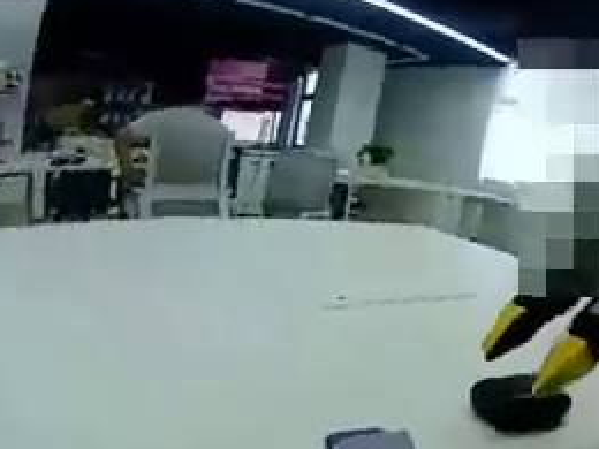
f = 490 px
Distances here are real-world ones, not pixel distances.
From the point at (x=100, y=443) to the point at (x=436, y=353) it is 34.1 centimetres.
Measured from the camera, the closer of the point at (x=436, y=353) and the point at (x=402, y=307) is the point at (x=436, y=353).
In this image, the depth of the point at (x=127, y=406) is roughly 32.3 centimetres.
The z-distance from the camera to the point at (x=289, y=376) is 39.4 centimetres.
The depth at the point at (x=100, y=443) is 27.5 centimetres.
The estimated depth of the point at (x=309, y=72) from the camera is 659.1 centimetres.
The point at (x=445, y=208) sits 410.9 centimetres from the camera.
